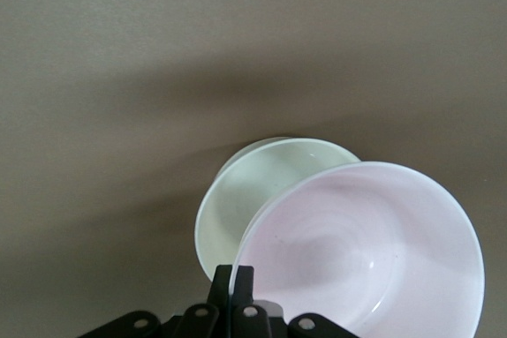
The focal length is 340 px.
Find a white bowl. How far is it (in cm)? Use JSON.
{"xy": [251, 197], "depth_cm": 24.1}
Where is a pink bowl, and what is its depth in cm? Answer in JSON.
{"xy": [372, 263], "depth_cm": 19.4}
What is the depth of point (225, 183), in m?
0.23
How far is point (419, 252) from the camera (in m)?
0.18
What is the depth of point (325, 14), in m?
0.22
